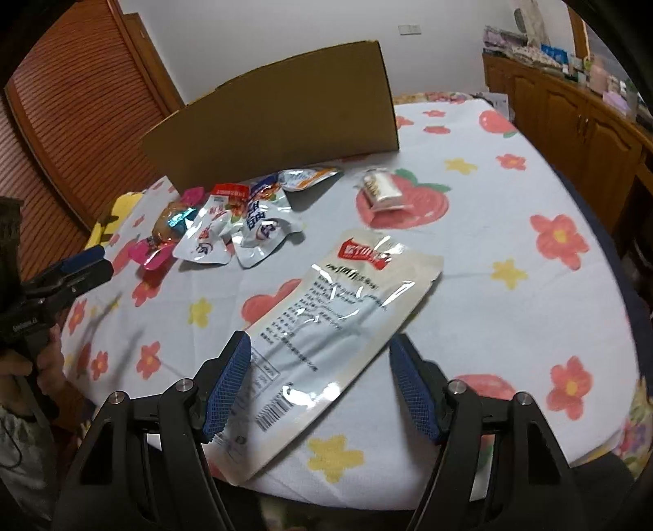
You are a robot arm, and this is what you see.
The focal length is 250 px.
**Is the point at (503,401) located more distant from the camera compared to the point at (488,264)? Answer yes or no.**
No.

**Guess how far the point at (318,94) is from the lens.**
19.9 centimetres.

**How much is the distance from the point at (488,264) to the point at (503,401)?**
9.5 centimetres.

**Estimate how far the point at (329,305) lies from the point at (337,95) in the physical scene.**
19.7 centimetres.

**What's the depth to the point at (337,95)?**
19.8 centimetres.

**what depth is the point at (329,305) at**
14.2 centimetres.

